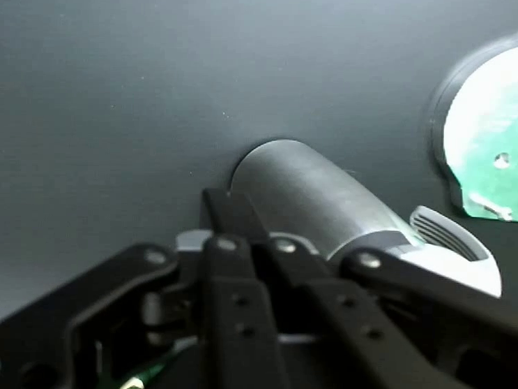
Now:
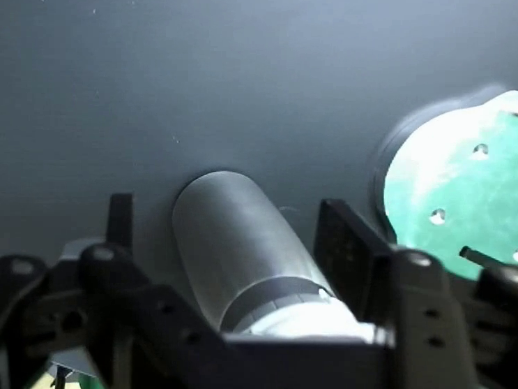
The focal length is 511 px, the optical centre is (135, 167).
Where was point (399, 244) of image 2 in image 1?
[463, 193]
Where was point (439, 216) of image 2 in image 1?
[503, 159]
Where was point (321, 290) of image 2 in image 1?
[413, 239]
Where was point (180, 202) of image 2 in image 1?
[239, 175]
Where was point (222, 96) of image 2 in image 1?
[268, 65]
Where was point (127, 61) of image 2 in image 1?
[169, 41]
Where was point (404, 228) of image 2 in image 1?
[468, 176]
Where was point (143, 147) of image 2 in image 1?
[193, 126]
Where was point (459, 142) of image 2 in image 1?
[516, 82]
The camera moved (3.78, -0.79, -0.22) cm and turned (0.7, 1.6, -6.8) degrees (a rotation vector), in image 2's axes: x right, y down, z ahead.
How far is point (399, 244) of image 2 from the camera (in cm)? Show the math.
Same point in image 1: (463, 193)
Lens distortion: small
Corrected for the turn = (463, 193) rotated by (-0.7, -1.6, 6.8) degrees = (438, 236)
Disparity in x = 438 - 399 = 39 px
Pixels from centre = 438 - 135 = 303 px
Depth = (focal length × move right - pixels from centre × move ahead) / disparity = (511 × 3.78 - 303 × (-0.22)) / 39 = (1931.58 - (-66.66)) / 39 = 1998.24 / 39 = 51.2 cm
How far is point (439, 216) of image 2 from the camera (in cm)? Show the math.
Same point in image 1: (503, 159)
Lens distortion: small
Corrected for the turn = (503, 159) rotated by (-0.7, -1.6, 6.8) degrees = (480, 207)
Disparity in x = 480 - 439 = 41 px
Pixels from centre = 480 - 135 = 345 px
Depth = (focal length × move right - pixels from centre × move ahead) / disparity = (511 × 3.78 - 345 × (-0.22)) / 41 = (1931.58 - (-75.9)) / 41 = 2007.48 / 41 = 49.0 cm
